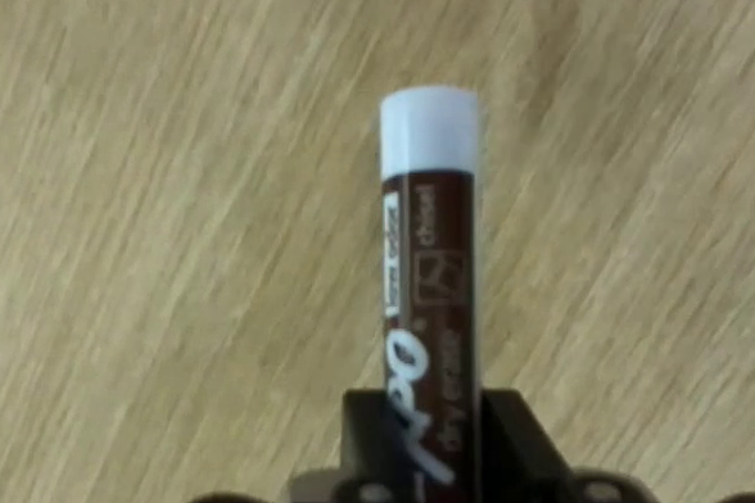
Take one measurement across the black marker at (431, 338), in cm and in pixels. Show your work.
Real size ≈ 1.4 cm
Opposite edges: (385, 339), (475, 338)
Size in the image = √((475 − 385)² + (339 − 338)²) = 90 px
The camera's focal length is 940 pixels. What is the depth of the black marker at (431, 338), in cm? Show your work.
Depth = focal length × real size ÷ size in the image = 940 × 1.4 ÷ 90 = 14.6 cm
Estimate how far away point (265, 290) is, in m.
0.201
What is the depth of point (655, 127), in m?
0.174
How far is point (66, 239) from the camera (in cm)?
21.0
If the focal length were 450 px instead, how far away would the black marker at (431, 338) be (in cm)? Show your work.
Depth = focal length × real size ÷ size in the image = 450 × 1.4 ÷ 90 = 7.0 cm
